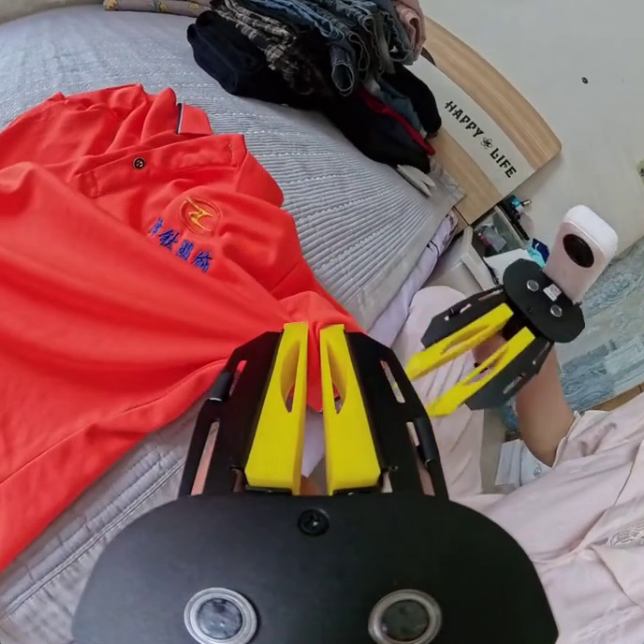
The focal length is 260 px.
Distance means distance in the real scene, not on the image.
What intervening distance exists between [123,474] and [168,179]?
0.918ft

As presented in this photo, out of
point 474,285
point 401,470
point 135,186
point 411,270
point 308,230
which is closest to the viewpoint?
point 401,470

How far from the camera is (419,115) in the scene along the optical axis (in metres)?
0.669

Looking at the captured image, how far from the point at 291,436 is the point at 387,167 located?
2.992 feet

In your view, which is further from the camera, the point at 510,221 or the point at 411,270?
the point at 510,221

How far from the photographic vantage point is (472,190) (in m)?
0.936

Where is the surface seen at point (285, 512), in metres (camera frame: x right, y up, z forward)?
(-0.008, -0.041, 0.048)

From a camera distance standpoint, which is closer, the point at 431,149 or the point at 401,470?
the point at 401,470

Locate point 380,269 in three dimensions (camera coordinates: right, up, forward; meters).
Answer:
(0.100, 0.090, 0.440)

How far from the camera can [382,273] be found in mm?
439

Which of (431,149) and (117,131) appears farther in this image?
(431,149)

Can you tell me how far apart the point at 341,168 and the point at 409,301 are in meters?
0.348

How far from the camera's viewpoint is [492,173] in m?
0.865

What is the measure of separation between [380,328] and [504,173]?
1.031 meters

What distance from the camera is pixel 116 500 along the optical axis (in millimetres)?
126

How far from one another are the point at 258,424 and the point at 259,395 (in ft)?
0.038

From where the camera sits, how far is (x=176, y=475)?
0.527 feet

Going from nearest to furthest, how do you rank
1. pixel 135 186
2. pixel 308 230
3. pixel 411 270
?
pixel 135 186
pixel 308 230
pixel 411 270

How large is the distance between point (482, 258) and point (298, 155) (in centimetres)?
77.6

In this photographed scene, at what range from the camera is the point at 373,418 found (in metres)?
0.078

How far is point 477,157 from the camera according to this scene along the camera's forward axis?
858mm

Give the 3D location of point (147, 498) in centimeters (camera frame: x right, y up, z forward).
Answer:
(-12.5, -12.8, 14.1)

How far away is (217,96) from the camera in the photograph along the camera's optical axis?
1.407ft
